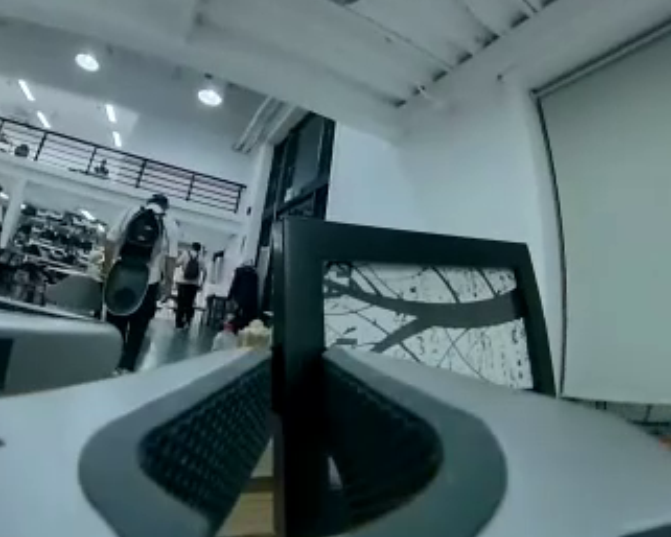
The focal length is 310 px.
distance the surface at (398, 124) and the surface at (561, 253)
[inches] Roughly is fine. Around 66 inches, point to point.
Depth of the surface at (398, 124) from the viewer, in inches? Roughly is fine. The surface at (398, 124) sits about 101 inches away.
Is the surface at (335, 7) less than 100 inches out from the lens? Yes
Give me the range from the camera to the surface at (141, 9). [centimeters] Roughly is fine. I'd say 138 centimeters.
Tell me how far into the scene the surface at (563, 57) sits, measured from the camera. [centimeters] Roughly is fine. It's 144 centimeters away.
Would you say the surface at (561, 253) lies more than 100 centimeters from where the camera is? Yes
